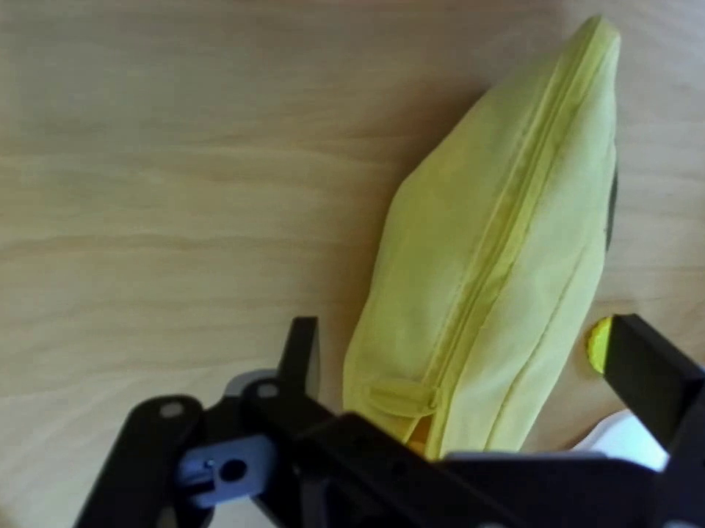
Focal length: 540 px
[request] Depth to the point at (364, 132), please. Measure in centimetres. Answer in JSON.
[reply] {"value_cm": 20.9}
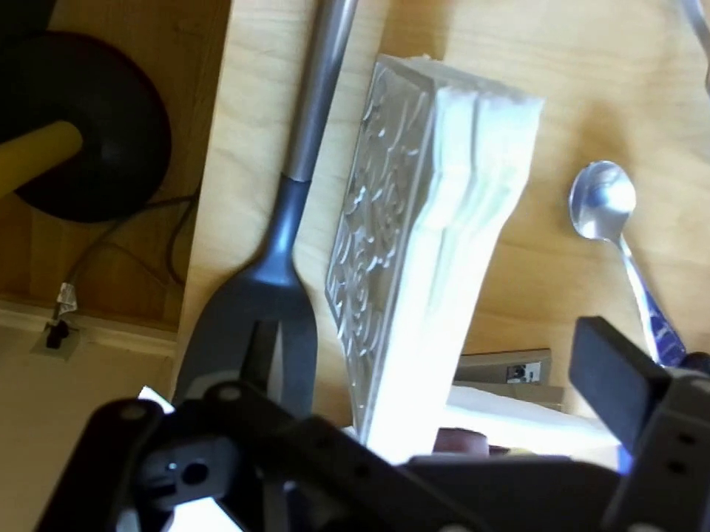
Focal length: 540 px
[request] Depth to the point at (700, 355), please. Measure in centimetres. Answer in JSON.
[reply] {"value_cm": 41.6}
